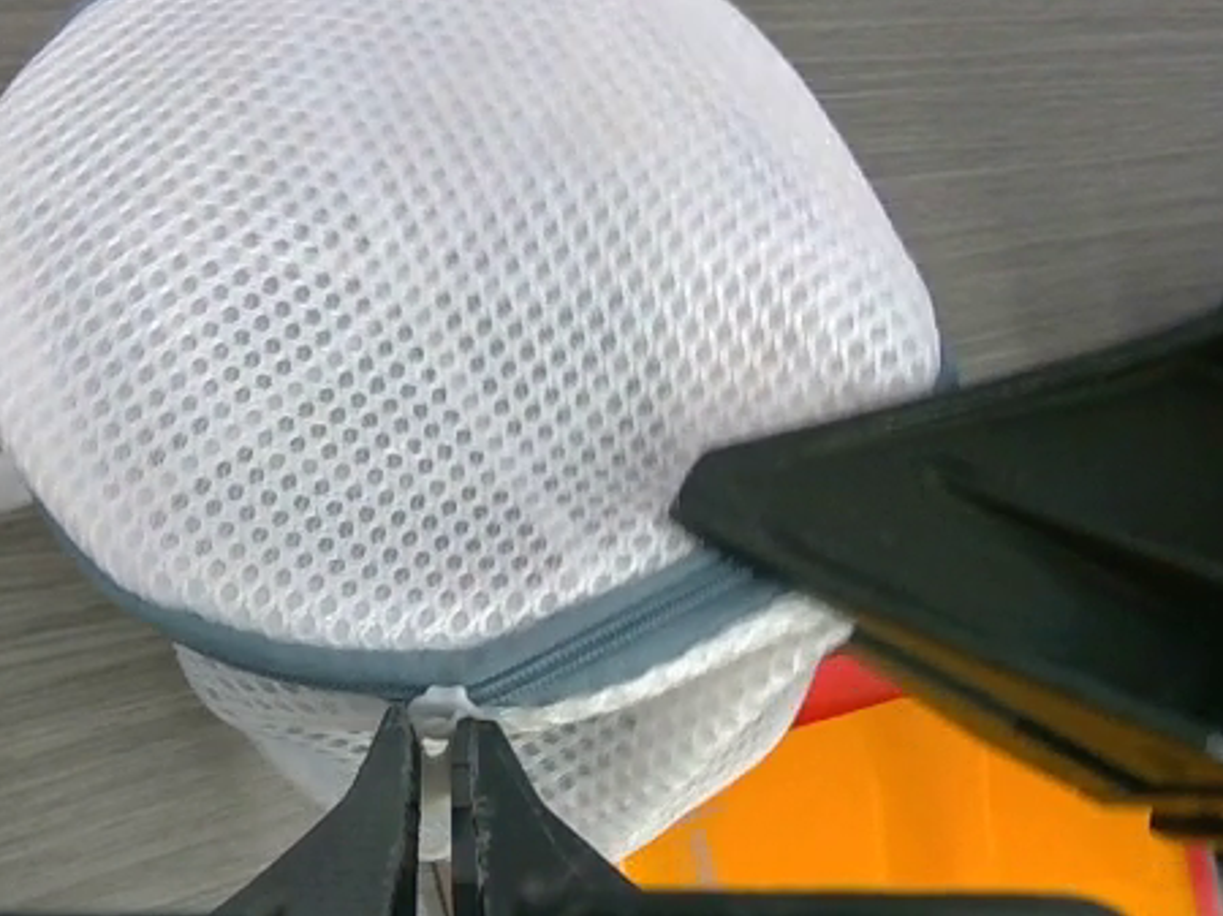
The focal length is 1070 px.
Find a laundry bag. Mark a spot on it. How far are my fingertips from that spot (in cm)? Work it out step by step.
Where the fingertips would meet: pixel (446, 737), depth ≈ 14.9 cm
Laundry bag: pixel (373, 267), depth ≈ 16.4 cm
Forward = object depth − fingertip depth = 16.4 − 14.9 = 1.5 cm
Right of the fingertips ≈ -1.2 cm
Down from the fingertips ≈ -7.0 cm
Straight-line distance = √(forward² + right² + down²) = √(1.5² + (-1.2)² + (-7.0)²) = 7.3 cm
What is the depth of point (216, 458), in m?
0.16
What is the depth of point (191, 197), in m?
0.17
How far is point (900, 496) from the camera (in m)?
0.15
